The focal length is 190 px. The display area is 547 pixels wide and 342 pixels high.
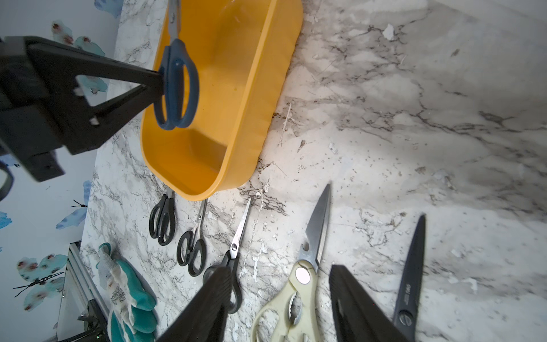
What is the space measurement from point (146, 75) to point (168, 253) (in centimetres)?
27.3

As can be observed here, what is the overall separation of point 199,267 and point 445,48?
1.166ft

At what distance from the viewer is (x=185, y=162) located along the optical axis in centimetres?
26.4

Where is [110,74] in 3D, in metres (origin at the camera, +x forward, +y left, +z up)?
(0.131, 0.112, 0.061)

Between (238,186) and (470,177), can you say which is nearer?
(470,177)

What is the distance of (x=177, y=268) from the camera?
0.307m

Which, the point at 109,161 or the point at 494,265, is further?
the point at 109,161

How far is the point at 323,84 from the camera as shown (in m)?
0.197

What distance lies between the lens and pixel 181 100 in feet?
0.550

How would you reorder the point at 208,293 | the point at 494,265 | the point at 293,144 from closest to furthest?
the point at 208,293, the point at 494,265, the point at 293,144

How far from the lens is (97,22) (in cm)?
46.7

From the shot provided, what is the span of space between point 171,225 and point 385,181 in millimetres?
304

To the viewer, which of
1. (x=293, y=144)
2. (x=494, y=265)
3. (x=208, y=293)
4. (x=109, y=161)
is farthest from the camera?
(x=109, y=161)

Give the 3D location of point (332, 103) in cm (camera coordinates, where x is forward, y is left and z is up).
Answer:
(19.1, -5.8, 6.1)

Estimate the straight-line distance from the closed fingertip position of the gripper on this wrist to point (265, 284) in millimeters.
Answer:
147

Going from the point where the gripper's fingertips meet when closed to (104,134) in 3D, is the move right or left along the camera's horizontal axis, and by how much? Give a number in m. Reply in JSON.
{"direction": "left", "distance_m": 0.126}

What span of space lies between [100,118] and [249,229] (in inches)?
6.79

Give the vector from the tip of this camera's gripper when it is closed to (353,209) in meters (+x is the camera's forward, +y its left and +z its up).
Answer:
(0.083, -0.073, 0.016)

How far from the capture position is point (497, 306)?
12.9 cm

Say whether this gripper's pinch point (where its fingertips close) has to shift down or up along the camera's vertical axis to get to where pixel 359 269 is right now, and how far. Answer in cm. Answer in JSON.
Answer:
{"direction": "down", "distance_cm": 3.3}

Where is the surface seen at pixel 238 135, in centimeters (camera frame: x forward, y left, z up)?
(17.0, 3.1, 2.9)

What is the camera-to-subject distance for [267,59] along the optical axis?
16.8 cm

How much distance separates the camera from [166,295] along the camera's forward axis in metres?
0.319

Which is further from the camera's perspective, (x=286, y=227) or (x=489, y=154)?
(x=286, y=227)

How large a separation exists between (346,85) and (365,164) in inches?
2.89

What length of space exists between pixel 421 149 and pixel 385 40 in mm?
95

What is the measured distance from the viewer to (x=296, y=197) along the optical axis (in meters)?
0.207
